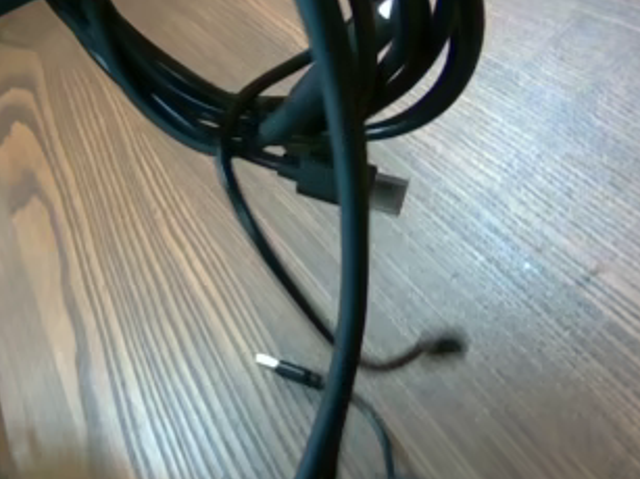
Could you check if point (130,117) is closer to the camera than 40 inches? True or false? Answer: True.
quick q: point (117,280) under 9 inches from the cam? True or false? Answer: False.
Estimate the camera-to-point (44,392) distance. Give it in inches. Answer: 17.7 inches.
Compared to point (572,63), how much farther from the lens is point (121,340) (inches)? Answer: 3.4 inches.
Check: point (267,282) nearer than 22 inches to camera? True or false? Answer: True.
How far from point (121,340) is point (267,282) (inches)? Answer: 4.6 inches.
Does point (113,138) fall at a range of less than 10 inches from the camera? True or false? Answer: False.
